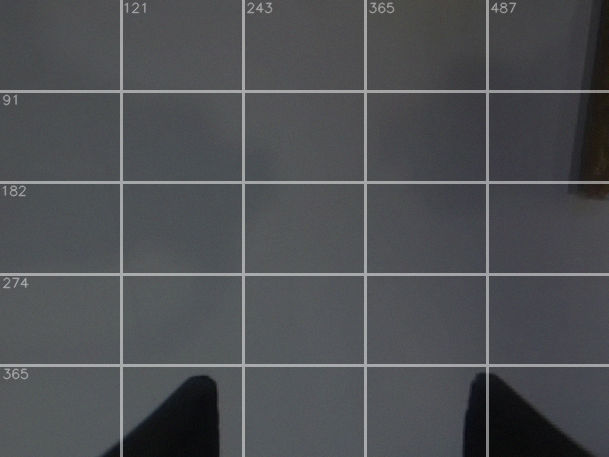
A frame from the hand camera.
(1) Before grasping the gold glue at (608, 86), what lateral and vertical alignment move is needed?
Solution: right: 11.5 centimetres, up: 4.9 centimetres
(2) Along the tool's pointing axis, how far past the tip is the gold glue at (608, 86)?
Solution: about 16.7 centimetres
